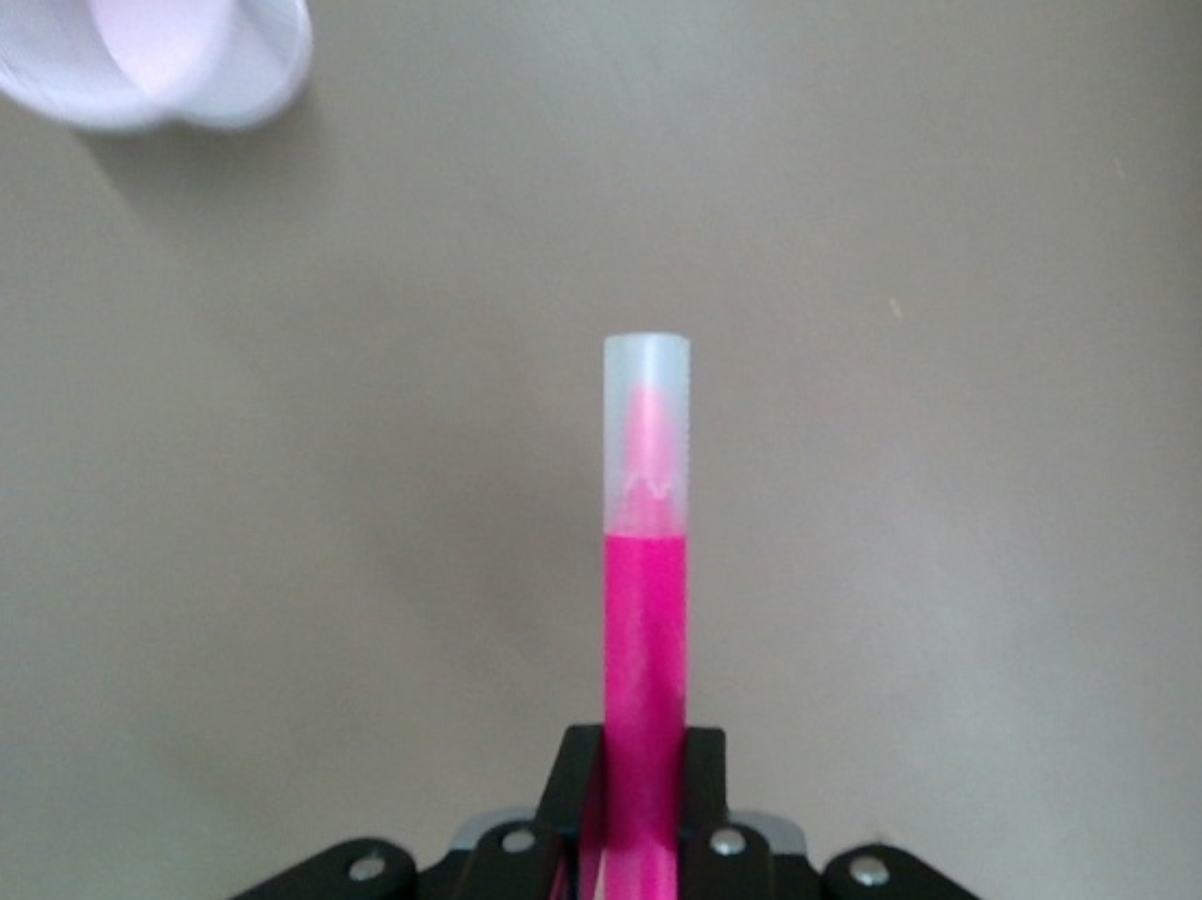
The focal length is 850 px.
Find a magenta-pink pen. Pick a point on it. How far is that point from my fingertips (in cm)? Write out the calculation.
Where the fingertips would meet: at (649, 780), depth: about 16.4 cm
Magenta-pink pen: at (643, 365), depth: about 15.9 cm
Ahead = object depth - fingertip depth = 15.9 - 16.4 = -0.5 cm
Right of the fingertips: about -0.1 cm
Down from the fingertips: about -8.0 cm
Straight-line distance = sqrt(ahead^2 + right^2 + down^2) = sqrt((-0.5)^2 + (-0.1)^2 + (-8.0)^2) = 8.0 cm
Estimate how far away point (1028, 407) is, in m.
0.459
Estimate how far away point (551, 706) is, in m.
0.475
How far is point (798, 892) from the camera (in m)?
0.113
